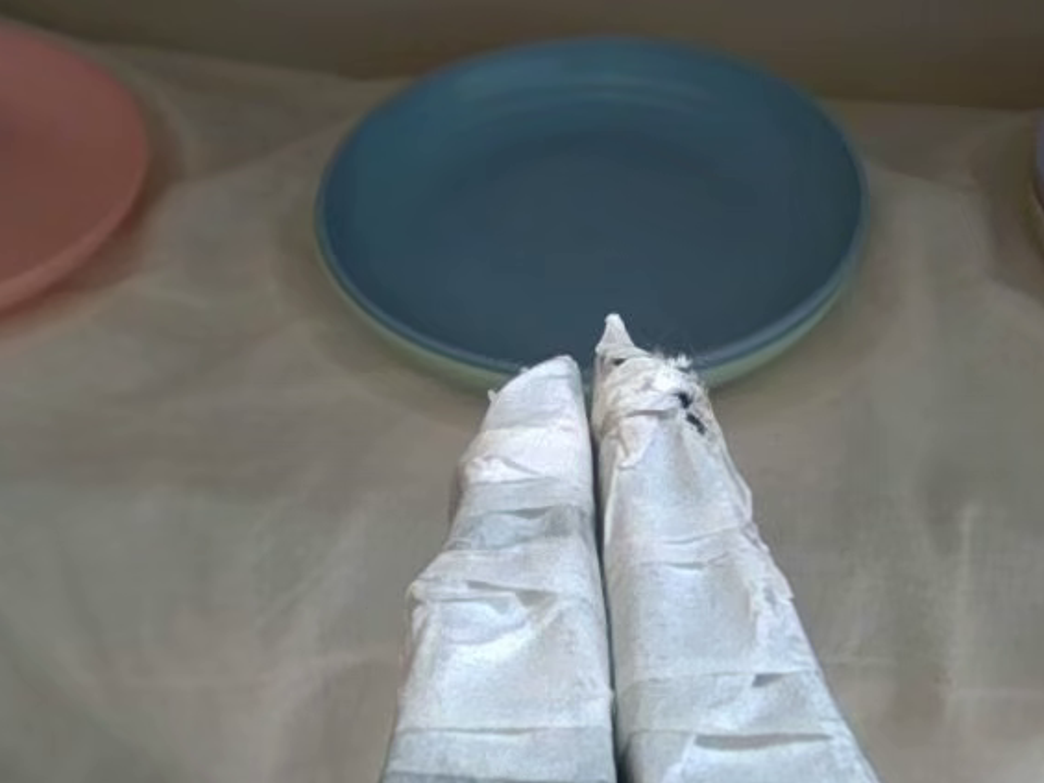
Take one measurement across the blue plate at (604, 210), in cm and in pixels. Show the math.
Real size ≈ 18.4 cm
Edges: (316, 213), (867, 208)
Size in pixels = sqrt((867 - 316)^2 + (213 - 208)^2) = 551 px
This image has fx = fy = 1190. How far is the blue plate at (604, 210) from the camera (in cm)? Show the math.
Depth = focal length * real size / size in pixels = 1190 * 18.4 / 551 = 39.7 cm
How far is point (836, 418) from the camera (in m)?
0.356
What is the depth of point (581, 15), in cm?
56.1
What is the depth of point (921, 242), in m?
0.406
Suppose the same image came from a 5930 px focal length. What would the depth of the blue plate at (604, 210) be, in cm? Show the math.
Depth = focal length * real size / size in pixels = 5930 * 18.4 / 551 = 198.0 cm
